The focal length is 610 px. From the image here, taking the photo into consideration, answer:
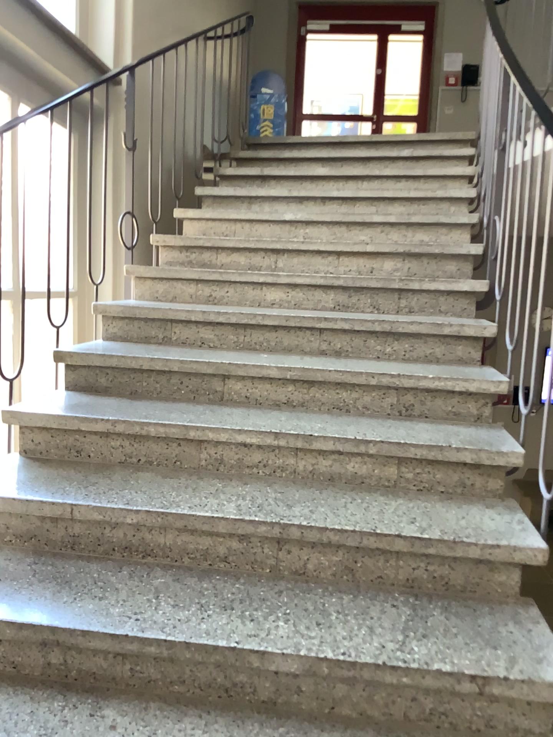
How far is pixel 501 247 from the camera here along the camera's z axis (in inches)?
89.3

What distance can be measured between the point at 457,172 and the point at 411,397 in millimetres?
1981

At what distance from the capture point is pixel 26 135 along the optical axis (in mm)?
2596

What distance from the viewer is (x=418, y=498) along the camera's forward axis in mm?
1788

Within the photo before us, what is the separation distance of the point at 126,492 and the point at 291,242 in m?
1.76

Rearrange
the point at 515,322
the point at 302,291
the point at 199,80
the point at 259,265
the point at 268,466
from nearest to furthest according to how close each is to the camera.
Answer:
1. the point at 268,466
2. the point at 515,322
3. the point at 302,291
4. the point at 259,265
5. the point at 199,80

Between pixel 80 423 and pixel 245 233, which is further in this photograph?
pixel 245 233

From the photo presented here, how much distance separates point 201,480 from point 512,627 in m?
0.91

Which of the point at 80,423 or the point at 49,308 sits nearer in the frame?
the point at 80,423

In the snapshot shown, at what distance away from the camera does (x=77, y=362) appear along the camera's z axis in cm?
226

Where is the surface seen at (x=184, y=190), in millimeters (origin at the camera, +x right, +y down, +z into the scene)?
(-574, -1075, 3848)

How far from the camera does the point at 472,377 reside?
2.08 m

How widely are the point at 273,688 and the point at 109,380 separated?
1.27m

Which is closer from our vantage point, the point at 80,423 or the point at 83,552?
the point at 83,552

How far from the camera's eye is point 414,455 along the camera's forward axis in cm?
180

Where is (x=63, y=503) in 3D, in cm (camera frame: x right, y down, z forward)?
(-58, 39, 166)

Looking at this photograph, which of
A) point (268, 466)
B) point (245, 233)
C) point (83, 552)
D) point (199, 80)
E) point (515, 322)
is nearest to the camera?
point (83, 552)

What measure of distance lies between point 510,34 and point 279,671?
4.02m

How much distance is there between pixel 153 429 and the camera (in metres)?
1.93

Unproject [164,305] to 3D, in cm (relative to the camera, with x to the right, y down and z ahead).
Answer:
(-46, -23, 252)

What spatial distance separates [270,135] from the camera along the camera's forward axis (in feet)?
15.3

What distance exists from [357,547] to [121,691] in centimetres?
65

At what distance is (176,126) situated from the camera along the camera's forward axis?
348 centimetres
